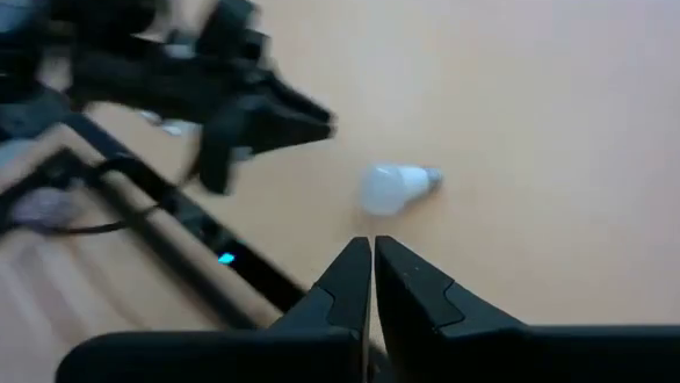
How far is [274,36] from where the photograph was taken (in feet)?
2.46

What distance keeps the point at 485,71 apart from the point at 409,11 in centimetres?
24.1

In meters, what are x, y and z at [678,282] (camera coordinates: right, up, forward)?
(0.298, -0.080, 0.327)

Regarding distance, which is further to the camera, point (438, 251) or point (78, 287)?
point (78, 287)

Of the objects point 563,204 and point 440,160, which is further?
point 440,160

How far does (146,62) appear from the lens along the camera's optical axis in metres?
0.28

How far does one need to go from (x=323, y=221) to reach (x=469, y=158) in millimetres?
193

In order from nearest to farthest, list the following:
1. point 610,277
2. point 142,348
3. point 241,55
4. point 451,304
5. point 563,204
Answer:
point 142,348 < point 451,304 < point 241,55 < point 610,277 < point 563,204

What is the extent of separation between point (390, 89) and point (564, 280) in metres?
0.35

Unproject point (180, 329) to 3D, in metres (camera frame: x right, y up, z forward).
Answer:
(-0.168, -0.145, 0.400)

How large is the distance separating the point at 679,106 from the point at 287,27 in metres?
0.65

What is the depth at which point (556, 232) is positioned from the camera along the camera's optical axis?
37.7 cm

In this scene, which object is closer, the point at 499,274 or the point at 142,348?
the point at 142,348

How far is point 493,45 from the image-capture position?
591 millimetres

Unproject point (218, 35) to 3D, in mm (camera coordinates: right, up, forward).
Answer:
(-92, 119, 287)

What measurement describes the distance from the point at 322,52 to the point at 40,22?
471mm

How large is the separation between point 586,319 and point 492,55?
41.0 centimetres

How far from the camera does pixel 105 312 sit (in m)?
0.43

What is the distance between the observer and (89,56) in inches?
10.74

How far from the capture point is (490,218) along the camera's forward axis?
402 millimetres

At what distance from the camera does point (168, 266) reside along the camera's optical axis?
45.6cm

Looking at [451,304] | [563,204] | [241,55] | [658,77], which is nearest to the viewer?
[451,304]

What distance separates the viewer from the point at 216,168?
0.27 m
